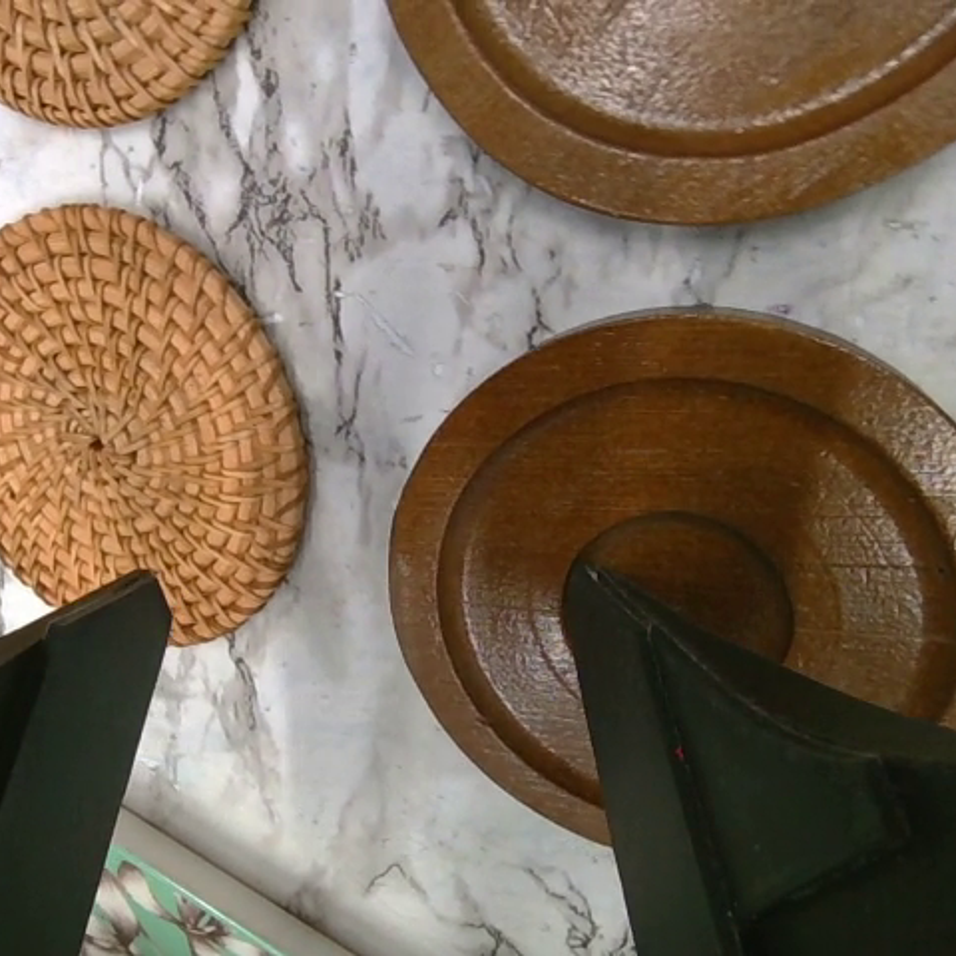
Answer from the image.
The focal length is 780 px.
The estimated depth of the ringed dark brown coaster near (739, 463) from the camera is 12.6 centimetres.
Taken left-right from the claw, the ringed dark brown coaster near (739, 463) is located 6.2 centimetres right.
